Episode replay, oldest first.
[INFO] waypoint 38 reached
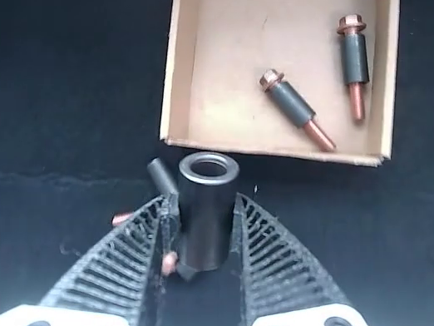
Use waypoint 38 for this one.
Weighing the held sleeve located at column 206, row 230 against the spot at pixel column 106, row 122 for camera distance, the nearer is the held sleeve located at column 206, row 230.
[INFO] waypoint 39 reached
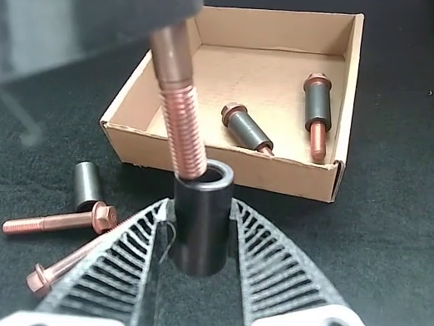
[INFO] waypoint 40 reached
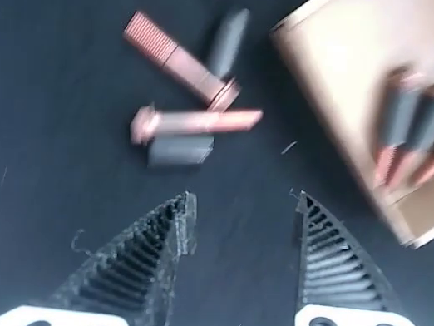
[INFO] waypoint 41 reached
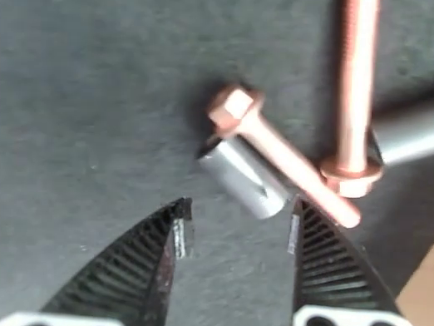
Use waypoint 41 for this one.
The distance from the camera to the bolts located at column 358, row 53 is 13.4 centimetres.
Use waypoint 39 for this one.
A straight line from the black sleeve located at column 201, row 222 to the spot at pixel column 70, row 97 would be 28.7 centimetres long.
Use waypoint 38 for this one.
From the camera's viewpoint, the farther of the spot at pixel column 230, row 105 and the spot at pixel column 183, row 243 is the spot at pixel column 230, row 105.
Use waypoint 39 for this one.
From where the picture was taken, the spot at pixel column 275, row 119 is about 29.3 centimetres away.
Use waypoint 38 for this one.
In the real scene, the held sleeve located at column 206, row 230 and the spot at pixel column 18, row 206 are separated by 28.7 centimetres, point to point.
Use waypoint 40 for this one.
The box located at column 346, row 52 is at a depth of 24.0 centimetres.
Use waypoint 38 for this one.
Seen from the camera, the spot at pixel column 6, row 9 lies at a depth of 34.9 centimetres.
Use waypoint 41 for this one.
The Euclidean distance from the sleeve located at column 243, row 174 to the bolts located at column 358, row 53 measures 6.3 centimetres.
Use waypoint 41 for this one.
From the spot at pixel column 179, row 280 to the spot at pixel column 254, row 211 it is 6.8 centimetres.
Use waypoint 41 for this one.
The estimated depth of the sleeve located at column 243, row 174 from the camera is 15.7 centimetres.
